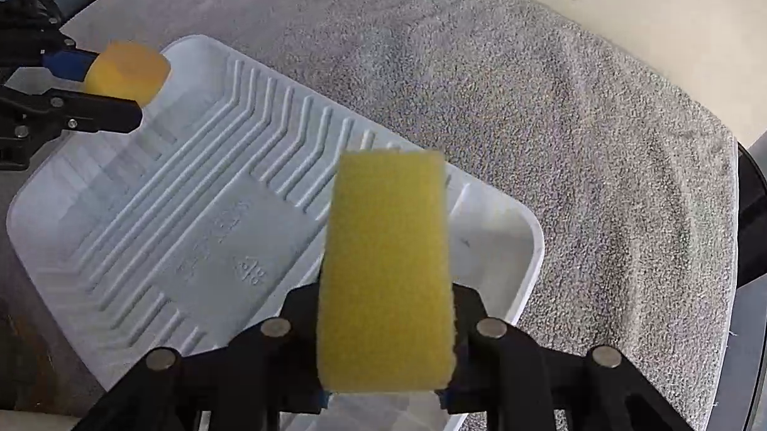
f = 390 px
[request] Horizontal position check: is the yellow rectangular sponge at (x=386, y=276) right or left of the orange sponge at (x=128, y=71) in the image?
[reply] Right.
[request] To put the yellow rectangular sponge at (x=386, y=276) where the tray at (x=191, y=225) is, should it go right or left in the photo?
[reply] Left.
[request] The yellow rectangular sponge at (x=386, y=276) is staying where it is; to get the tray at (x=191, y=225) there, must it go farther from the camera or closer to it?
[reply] Closer.
